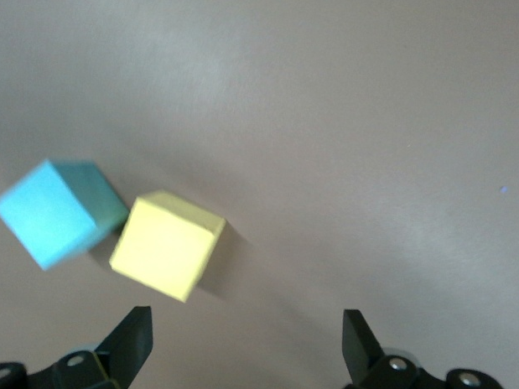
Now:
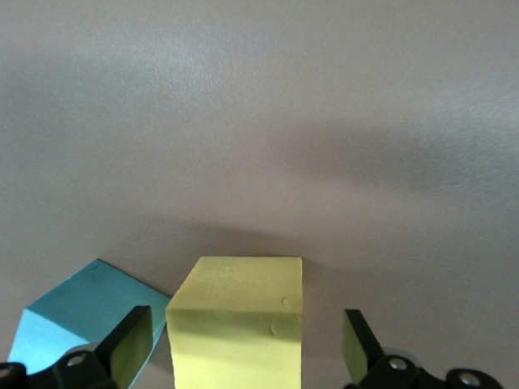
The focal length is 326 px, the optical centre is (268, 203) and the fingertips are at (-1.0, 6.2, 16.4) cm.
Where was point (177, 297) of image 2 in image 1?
[144, 199]
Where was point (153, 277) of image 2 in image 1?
[124, 191]
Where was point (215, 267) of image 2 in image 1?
[171, 199]
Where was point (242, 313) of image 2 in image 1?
[180, 220]
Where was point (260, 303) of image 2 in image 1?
[192, 221]
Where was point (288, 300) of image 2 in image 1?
[208, 226]
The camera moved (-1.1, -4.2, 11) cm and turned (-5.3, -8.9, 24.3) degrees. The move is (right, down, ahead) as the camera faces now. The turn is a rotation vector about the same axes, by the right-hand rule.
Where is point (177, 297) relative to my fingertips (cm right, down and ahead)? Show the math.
In image 1: (144, 199)
Lens distortion: small
With the camera's turn undone = (144, 199) rotated by (5.3, 8.9, -24.3) degrees = (201, 209)
Parallax in y = 209 - 297 = -88 px
Pixels from centre = 209 - 203 = 6 px
Depth = (focal length * move down - pixels from centre * move ahead) / parallax = (326 * (-4.2) - 6 * 11) / (-88) = (-1369.2 - 66) / (-88) = -1435.2 / (-88) = 16.3 cm
Right of the camera = (x - centre x) * depth / focal length = (177 - 268) * 16.3 / 326 = -4.5 cm
Down from the camera = (y - centre y) * depth / focal length = (297 - 203) * 16.3 / 326 = 4.7 cm
Offset = (right, down, depth) - fingertips = (-4.5, 4.7, 16.3) - (-1.0, 6.2, 16.4) = (-3.5, -1.5, -0.1) cm
Would closing now pinch that exact spot? maybe
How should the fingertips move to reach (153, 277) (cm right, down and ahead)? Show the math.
In image 1: (124, 191)
Lens distortion: small
With the camera's turn undone = (124, 191) rotated by (5.3, 8.9, -24.3) degrees = (181, 210)
Parallax in y = 210 - 277 = -67 px
Pixels from centre = 210 - 203 = 7 px
Depth = (focal length * move down - pixels from centre * move ahead) / parallax = (326 * (-4.2) - 7 * 11) / (-67) = (-1369.2 - 77) / (-67) = -1446.2 / (-67) = 21.6 cm
Right of the camera = (x - centre x) * depth / focal length = (153 - 268) * 21.6 / 326 = -7.6 cm
Down from the camera = (y - centre y) * depth / focal length = (277 - 203) * 21.6 / 326 = 4.9 cm
Offset = (right, down, depth) - fingertips = (-7.6, 4.9, 21.6) - (-1.0, 6.2, 16.4) = (-6.6, -1.3, 5.2) cm
Would closing now pinch that exact spot? no
